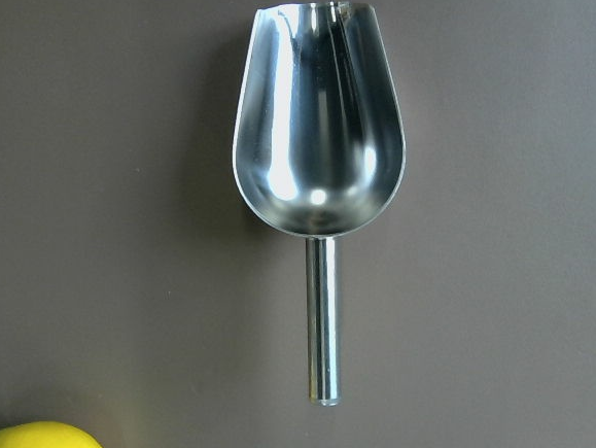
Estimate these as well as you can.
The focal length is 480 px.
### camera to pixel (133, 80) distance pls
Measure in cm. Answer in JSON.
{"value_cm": 31.0}

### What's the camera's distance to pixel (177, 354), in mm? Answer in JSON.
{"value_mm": 327}

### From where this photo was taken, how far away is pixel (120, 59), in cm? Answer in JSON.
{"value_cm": 30.9}

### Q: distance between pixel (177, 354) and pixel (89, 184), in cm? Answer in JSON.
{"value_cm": 12.9}

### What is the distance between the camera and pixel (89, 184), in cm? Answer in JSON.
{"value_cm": 31.9}

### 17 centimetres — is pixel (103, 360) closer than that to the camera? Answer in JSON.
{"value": false}

